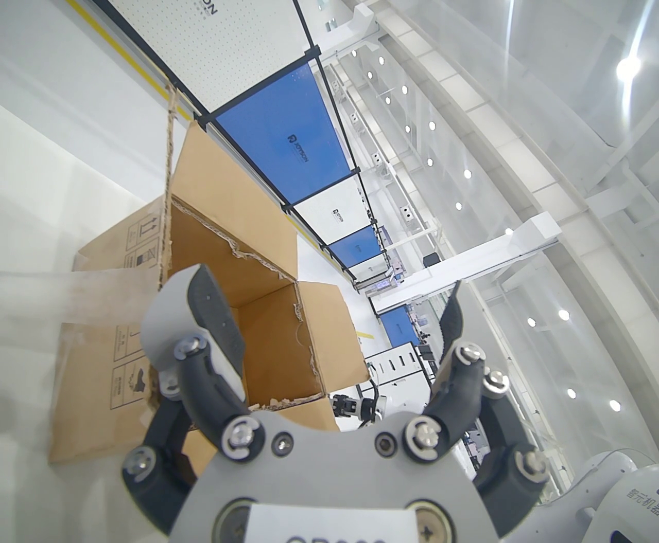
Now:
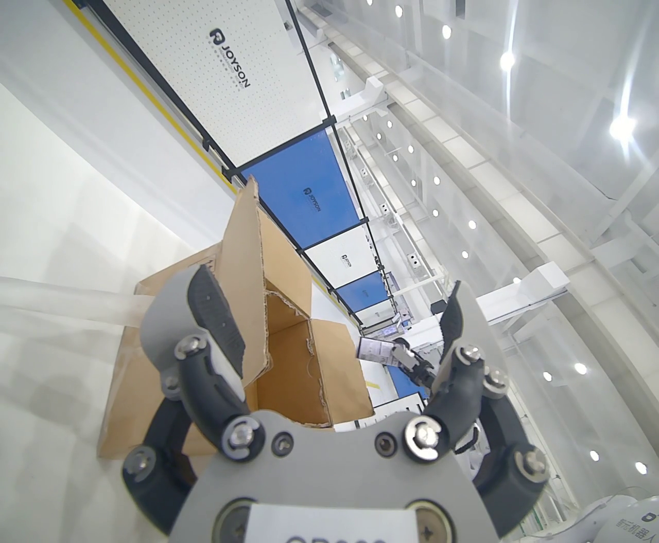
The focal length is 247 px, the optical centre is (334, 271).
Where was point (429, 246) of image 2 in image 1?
[423, 198]
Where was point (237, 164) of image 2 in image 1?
[210, 109]
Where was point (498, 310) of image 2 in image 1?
[488, 261]
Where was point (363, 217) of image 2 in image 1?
[354, 167]
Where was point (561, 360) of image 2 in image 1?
[546, 307]
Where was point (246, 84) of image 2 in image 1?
[212, 10]
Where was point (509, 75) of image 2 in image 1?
[512, 4]
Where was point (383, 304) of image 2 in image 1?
[376, 258]
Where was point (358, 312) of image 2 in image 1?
[351, 268]
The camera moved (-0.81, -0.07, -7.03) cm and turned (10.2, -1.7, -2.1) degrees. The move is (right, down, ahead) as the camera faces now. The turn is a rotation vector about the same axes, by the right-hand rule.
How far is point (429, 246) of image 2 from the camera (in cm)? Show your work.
Same point in image 1: (423, 198)
Lens distortion: small
With the camera's turn undone = (423, 198) rotated by (-10.2, 1.7, 2.1) degrees = (430, 247)
Shift in x = 430 - 429 = 1 px, too small to triangulate
Estimated depth ~ 720.1 cm
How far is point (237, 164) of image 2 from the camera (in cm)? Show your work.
Same point in image 1: (210, 109)
Lens distortion: too large to triangulate
Estimated depth ~ 226.8 cm
